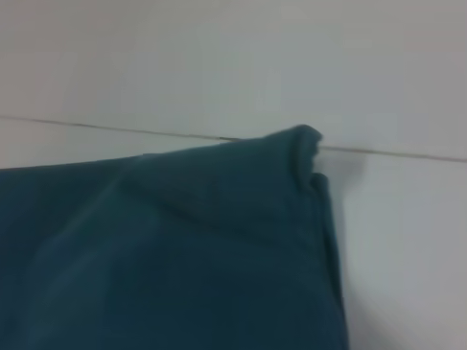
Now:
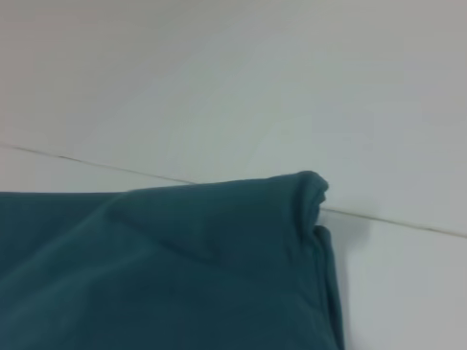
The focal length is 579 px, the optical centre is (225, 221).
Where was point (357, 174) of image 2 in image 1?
[350, 108]
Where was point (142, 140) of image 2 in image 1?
[145, 98]
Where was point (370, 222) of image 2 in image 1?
[366, 157]
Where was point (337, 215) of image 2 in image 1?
[334, 153]
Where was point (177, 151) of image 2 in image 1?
[179, 105]
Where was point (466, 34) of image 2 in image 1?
out of view
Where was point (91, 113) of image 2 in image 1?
[93, 75]
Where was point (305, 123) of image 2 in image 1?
[298, 59]
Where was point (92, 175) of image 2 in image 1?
[104, 141]
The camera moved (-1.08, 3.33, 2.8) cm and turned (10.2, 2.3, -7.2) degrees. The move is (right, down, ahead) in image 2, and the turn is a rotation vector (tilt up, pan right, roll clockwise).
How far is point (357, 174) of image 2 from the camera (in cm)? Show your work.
Match in image 1: (350, 108)
Lens distortion: small
Corrected for the turn = (350, 108) rotated by (-10.2, -2.3, 7.2) degrees = (331, 227)
Parallax in y = 227 - 174 = 53 px
Pixels from centre = 227 - 221 = 6 px
Depth = (focal length * move down - pixels from centre * move ahead) / parallax = (579 * 3.33 - 6 * 2.8) / 53 = (1928.07 - 16.8) / 53 = 1911.27 / 53 = 36.1 cm
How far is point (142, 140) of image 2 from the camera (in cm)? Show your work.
Match in image 1: (145, 98)
Lens distortion: small
Corrected for the turn = (145, 98) rotated by (-10.2, -2.3, 7.2) degrees = (133, 192)
Parallax in y = 192 - 140 = 52 px
Pixels from centre = 192 - 221 = -29 px
Depth = (focal length * move down - pixels from centre * move ahead) / parallax = (579 * 3.33 - (-29) * 2.8) / 52 = (1928.07 - (-81.2)) / 52 = 2009.27 / 52 = 38.6 cm
